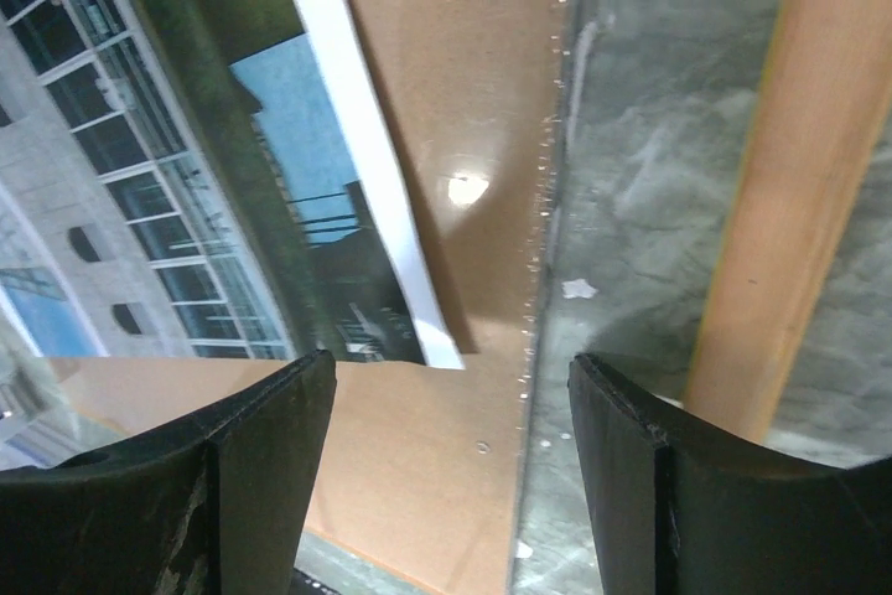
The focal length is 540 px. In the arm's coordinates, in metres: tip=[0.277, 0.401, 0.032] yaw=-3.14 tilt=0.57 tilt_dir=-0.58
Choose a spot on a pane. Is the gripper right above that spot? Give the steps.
Pane: at (162, 234)
Going straight down, the gripper lands at: (480, 331)
Gap right in the picture ≈ -0.132 m
Gap up in the picture ≈ 0.005 m
Picture right, in the arm's axes = (cos(yaw), sin(yaw)) = (cos(-3.14), sin(-3.14)) = (-1.000, -0.002)
Picture up, in the arm's axes = (-sin(yaw), cos(yaw)) = (0.002, -1.000)
Move = gap right * picture right + gap up * picture up = -0.132 * (-1.000, -0.002) + 0.005 * (0.002, -1.000) = (0.132, -0.005) m
Goal = tip + move = (0.277, 0.401) + (0.132, -0.005) = (0.409, 0.396) m
Distance to move = sqrt(0.132^2 + (-0.005)^2) = 0.132 m
Lined up (within 0.02 m)? 0.132 >= 0.02, so no
